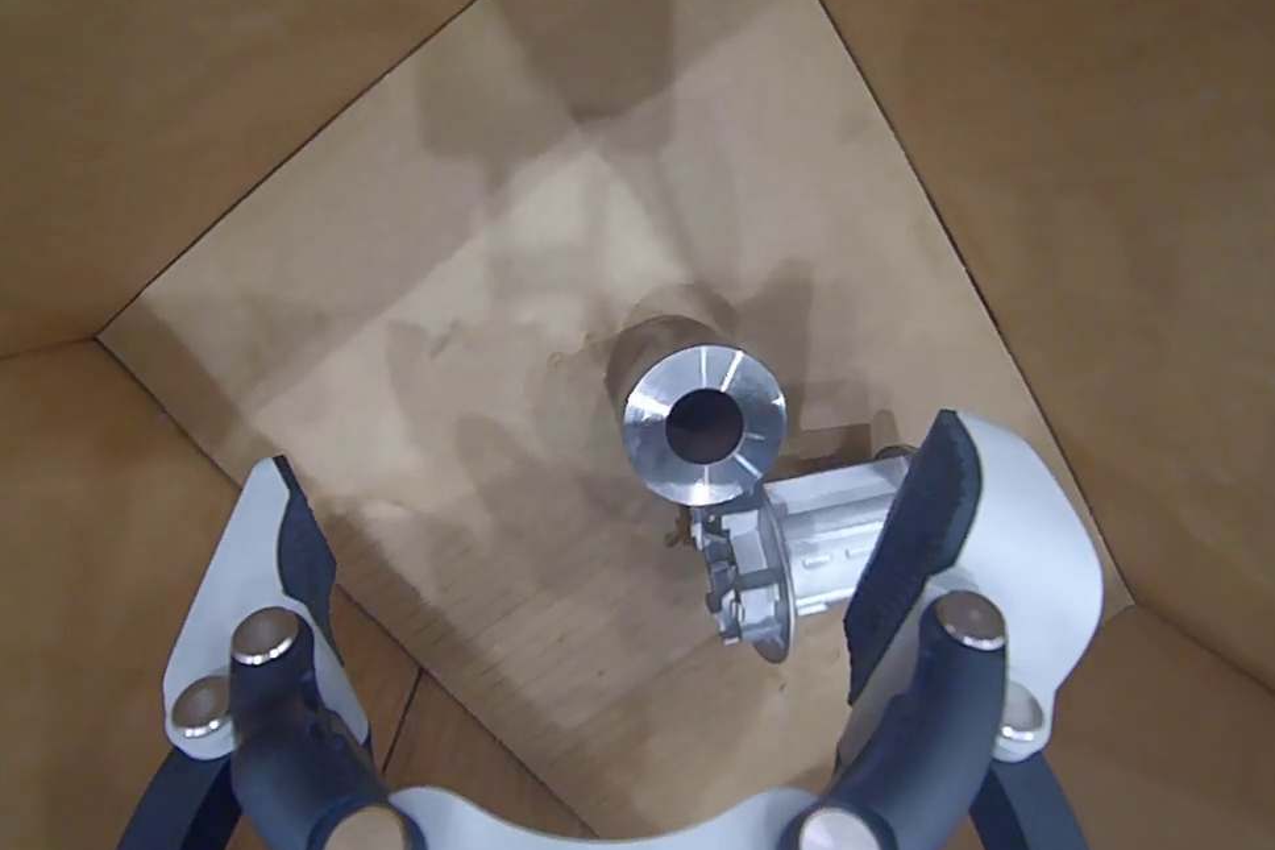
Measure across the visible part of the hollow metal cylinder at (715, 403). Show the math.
Physical size ≈ 3.7 cm
Endpoints: (620, 429), (779, 386)
Size in the image = √((779 - 620)² + (429 - 386)²) = 165 px
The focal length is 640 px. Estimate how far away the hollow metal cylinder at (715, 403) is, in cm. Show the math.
Distance from the camera = focal length · physical size / size in the image = 640 · 3.7 / 165 = 14.4 cm
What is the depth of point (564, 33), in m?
0.166
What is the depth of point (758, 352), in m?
0.196
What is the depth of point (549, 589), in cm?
21.5
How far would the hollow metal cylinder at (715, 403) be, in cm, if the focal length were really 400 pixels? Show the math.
Distance from the camera = focal length · physical size / size in the image = 400 · 3.7 / 165 = 9.0 cm
